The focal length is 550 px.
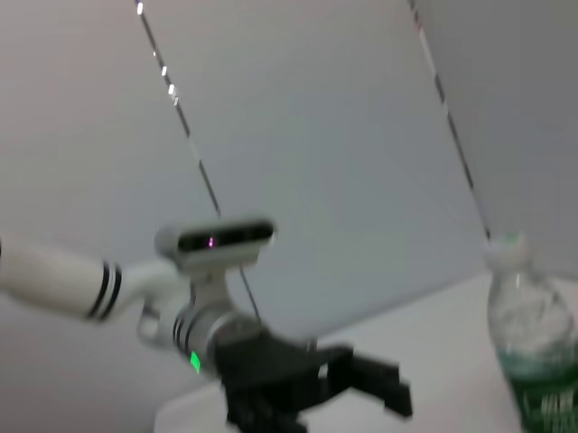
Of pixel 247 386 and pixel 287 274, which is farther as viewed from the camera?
pixel 287 274

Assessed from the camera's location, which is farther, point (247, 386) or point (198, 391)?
point (198, 391)

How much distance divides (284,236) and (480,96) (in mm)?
352

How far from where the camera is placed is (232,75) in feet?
2.687

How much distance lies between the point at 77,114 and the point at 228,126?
0.693 ft

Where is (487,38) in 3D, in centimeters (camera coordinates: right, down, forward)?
(25.5, -23.9, 73.3)

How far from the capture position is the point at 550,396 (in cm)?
38.5

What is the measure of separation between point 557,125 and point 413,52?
0.286 m

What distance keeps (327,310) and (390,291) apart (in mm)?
109

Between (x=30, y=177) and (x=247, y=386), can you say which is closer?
(x=247, y=386)

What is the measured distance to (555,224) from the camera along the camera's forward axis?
0.743 meters

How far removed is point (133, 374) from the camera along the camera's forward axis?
0.815 metres

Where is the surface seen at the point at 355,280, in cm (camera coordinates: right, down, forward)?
(9.7, 10.0, 87.6)

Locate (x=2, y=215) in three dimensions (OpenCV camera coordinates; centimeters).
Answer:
(-40.6, -0.4, 76.7)

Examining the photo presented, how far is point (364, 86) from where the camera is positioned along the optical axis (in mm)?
861

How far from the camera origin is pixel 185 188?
81.4cm

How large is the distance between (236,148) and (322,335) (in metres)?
0.324

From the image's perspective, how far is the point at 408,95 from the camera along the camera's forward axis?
0.876m

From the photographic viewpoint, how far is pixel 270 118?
83.3cm

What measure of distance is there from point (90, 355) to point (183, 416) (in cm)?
16.7

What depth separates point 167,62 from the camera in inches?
31.50
